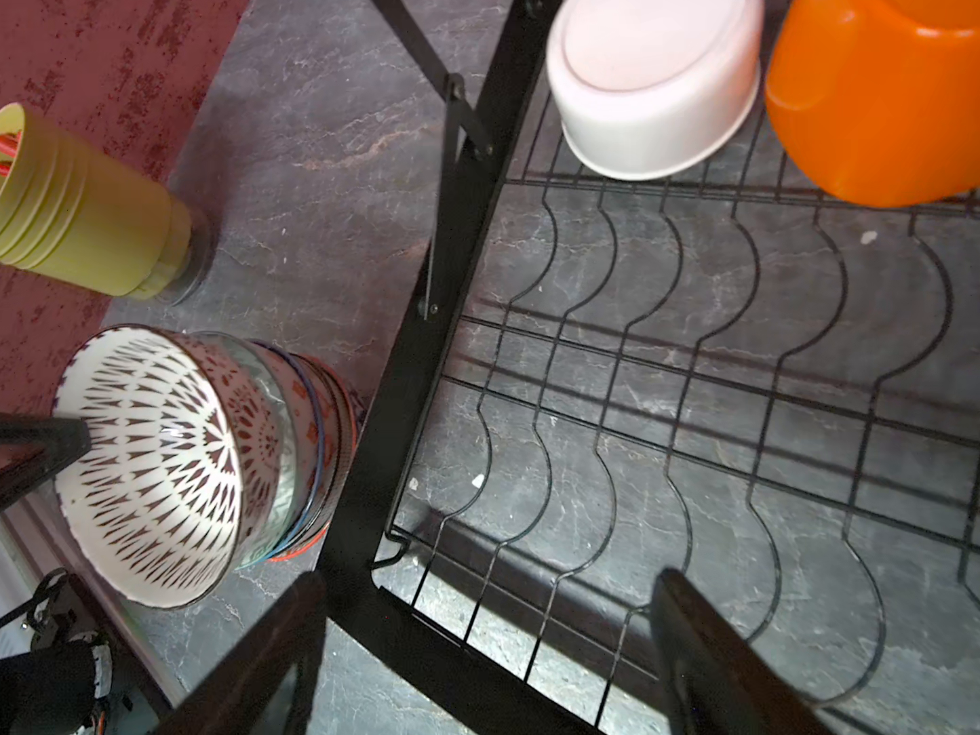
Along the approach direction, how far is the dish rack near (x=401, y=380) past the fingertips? 6.3 in along the approach axis.
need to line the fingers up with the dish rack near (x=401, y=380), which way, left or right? Left, that's it.
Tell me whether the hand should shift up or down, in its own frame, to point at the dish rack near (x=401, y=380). It's down.
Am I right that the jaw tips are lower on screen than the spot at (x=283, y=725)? No.
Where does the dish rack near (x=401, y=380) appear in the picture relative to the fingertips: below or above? The dish rack near (x=401, y=380) appears above the fingertips in the picture.
